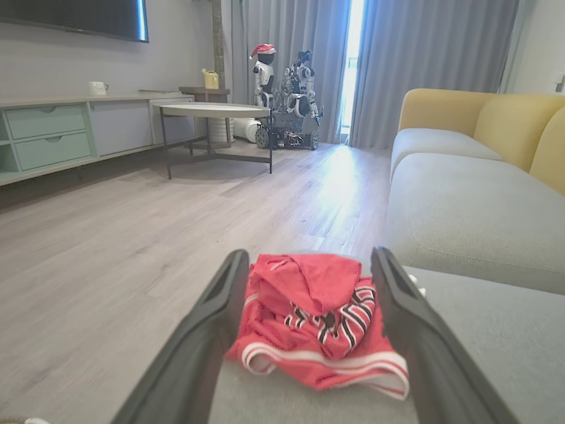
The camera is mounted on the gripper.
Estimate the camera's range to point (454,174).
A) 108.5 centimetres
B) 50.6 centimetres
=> A
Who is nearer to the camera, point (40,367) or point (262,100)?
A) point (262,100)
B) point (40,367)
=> B
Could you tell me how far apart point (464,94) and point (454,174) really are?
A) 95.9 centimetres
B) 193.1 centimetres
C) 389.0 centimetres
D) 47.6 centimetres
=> B
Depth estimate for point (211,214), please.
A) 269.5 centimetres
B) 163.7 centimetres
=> B
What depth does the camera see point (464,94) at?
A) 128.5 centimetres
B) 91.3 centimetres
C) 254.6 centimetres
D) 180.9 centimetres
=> C
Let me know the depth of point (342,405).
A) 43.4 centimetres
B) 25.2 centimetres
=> B
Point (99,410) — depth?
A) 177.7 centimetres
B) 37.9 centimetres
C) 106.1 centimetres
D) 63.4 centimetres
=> D
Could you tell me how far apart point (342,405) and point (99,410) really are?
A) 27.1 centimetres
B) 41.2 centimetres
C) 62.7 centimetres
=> C
